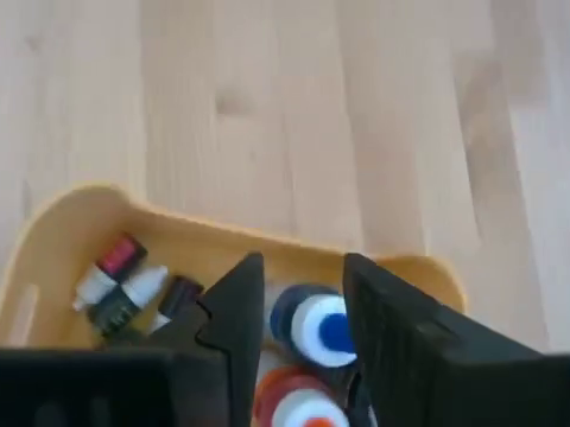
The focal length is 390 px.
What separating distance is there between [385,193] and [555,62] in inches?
8.37

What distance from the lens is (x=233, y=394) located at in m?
0.070

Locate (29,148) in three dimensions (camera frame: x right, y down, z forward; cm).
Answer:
(-14.4, -3.6, 20.8)

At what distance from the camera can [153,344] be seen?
0.191 feet

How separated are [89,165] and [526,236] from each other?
31.2 cm

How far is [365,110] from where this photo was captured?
0.279 m

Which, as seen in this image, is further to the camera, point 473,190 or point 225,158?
point 473,190

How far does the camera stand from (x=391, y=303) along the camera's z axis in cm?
7.5

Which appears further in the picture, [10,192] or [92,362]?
[10,192]

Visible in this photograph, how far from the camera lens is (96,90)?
225 mm

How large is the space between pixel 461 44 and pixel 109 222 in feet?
0.970

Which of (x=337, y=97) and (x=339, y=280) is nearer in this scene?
(x=339, y=280)

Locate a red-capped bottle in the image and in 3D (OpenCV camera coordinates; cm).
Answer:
(114, 272), at (-9.2, 3.2, 20.4)

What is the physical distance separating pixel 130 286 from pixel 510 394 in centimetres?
19.4

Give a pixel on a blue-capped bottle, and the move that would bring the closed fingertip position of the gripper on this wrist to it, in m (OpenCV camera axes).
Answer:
(316,332), offset (0.009, 0.032, 0.054)

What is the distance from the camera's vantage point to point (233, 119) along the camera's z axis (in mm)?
248

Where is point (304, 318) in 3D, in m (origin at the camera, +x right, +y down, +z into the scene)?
(0.008, 0.045, 0.168)

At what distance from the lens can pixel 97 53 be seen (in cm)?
22.9

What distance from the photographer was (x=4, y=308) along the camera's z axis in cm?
13.5
